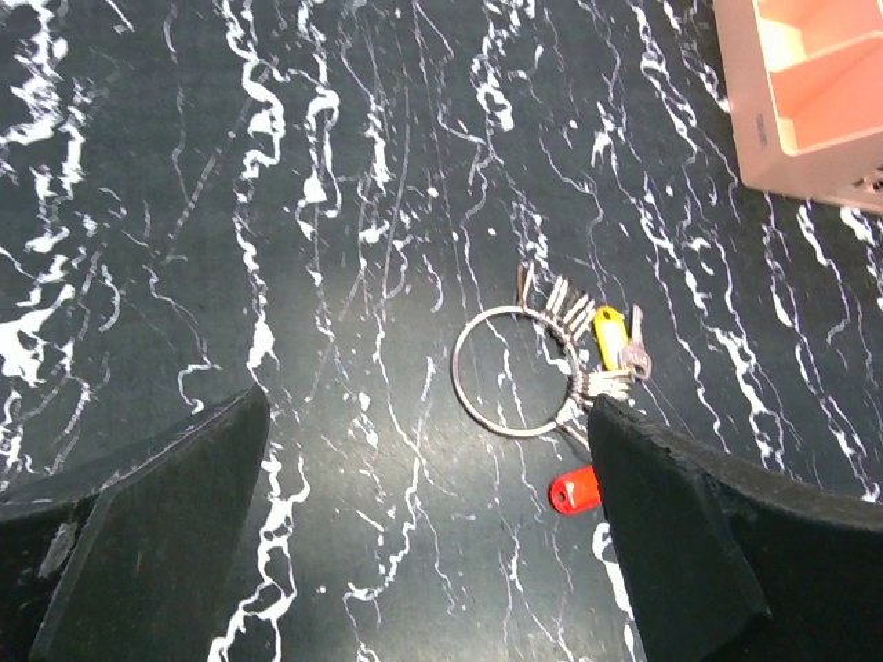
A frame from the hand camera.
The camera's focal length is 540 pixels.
Between saying the small red-headed key at (x=574, y=493) is on the photo's right and saying it is on the photo's left, which is the mistake, the second or the first?
the second
To come at the small red-headed key at (x=574, y=493) from its side facing the gripper, should you approach it from its right or left, in the camera's view?
left
